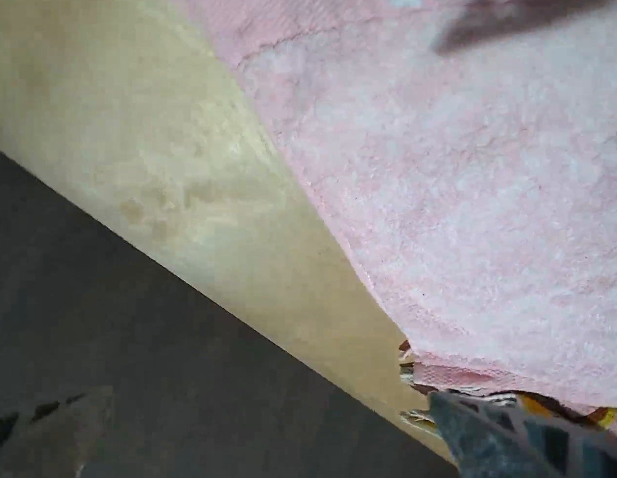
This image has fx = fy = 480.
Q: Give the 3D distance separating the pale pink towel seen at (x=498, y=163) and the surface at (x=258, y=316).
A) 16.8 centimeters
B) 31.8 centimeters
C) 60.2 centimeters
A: B) 31.8 centimeters
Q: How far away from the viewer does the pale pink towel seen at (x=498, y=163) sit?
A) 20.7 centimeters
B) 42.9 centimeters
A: A) 20.7 centimeters
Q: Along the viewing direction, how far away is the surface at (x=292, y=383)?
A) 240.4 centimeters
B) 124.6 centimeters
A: B) 124.6 centimeters
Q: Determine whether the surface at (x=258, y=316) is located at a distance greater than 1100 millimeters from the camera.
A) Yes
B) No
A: B) No
